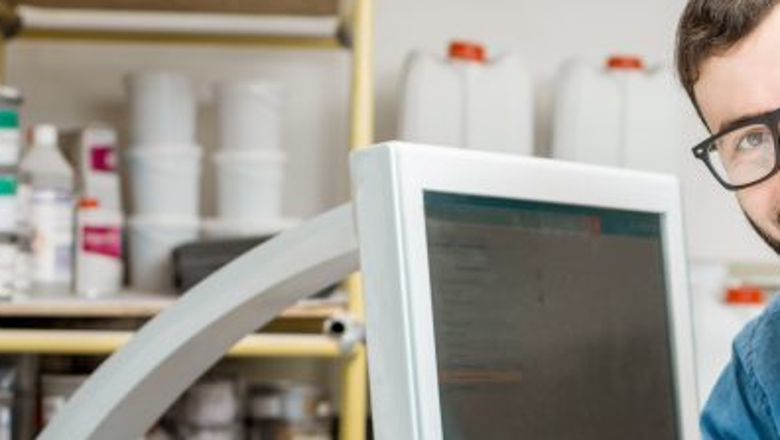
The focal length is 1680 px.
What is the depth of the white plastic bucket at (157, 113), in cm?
270.5
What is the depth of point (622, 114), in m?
2.877
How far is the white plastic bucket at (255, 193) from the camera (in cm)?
276.2
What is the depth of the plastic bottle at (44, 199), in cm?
254.9
